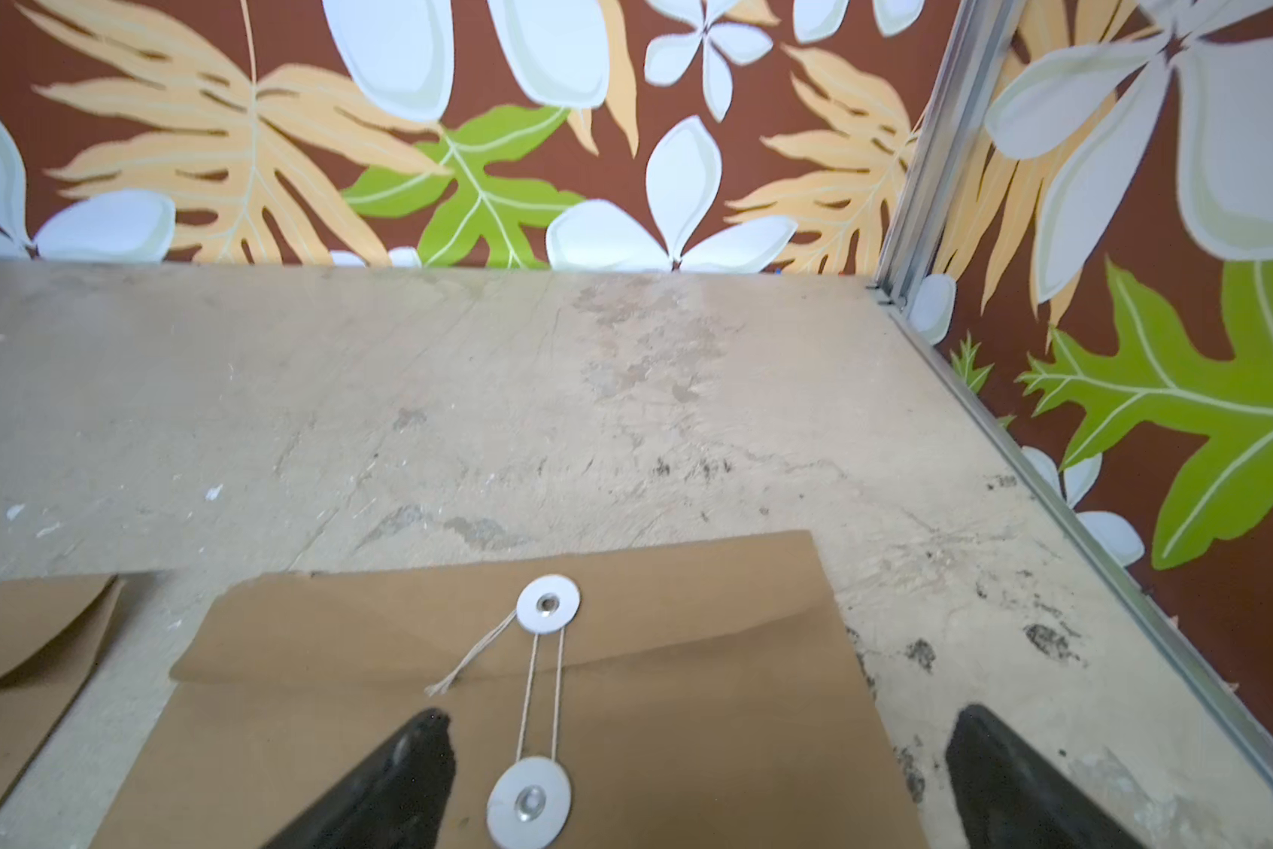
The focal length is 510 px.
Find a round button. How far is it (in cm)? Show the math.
Pixel: (527, 810)
Opposite edges: (493, 788), (564, 823)
Apparent size = √((564 − 493)² + (823 − 788)²) = 79 px
Actual size ≈ 2.5 cm
Distance from the camera = focal length × actual size ÷ apparent size = 510 × 2.5 ÷ 79 = 16.1 cm
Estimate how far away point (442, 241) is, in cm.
43.7
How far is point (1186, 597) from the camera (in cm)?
27.9
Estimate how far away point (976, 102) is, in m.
0.41
